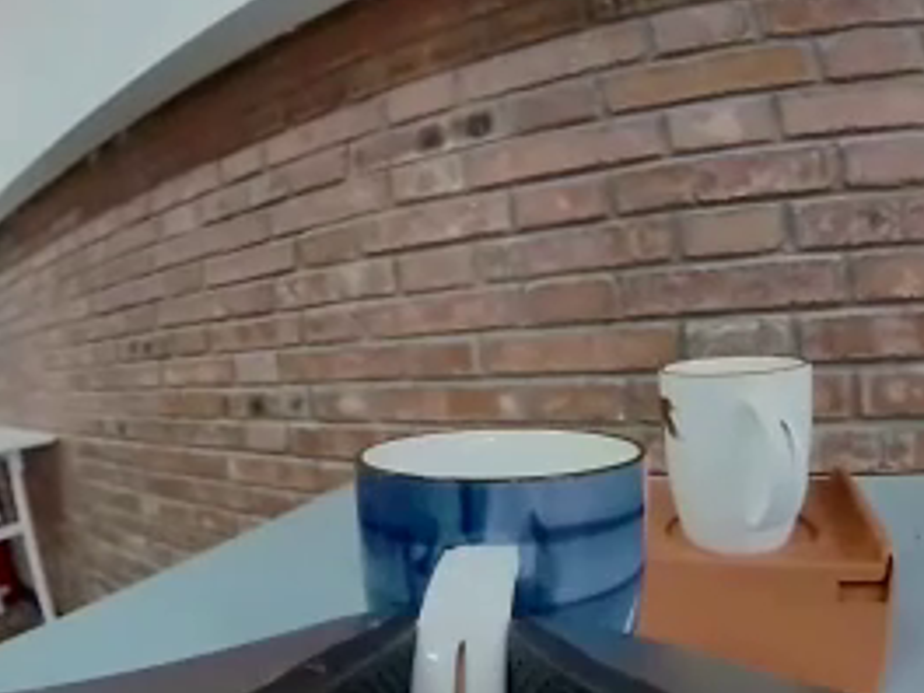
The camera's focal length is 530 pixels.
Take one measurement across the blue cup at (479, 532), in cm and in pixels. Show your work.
True size ≈ 6.6 cm
Endpoints: (362, 532), (642, 532)
Size in pixels = 642 - 362 = 280 px
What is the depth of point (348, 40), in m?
0.71
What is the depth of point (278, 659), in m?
0.09
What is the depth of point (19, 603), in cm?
171.1
